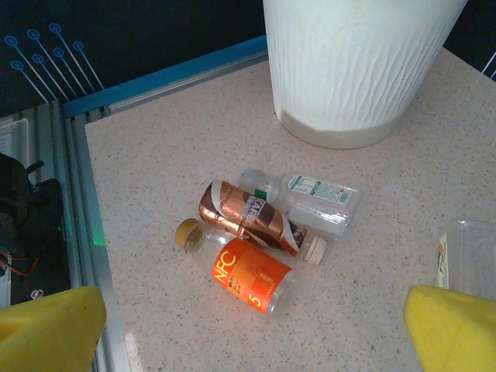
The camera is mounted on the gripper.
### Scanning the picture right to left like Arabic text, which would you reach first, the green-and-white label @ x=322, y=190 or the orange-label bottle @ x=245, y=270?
The green-and-white label

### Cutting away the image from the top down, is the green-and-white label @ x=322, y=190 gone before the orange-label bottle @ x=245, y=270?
Yes

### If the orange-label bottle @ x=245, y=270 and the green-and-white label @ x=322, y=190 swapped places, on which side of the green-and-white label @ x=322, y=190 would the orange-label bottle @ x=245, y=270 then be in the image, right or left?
Right

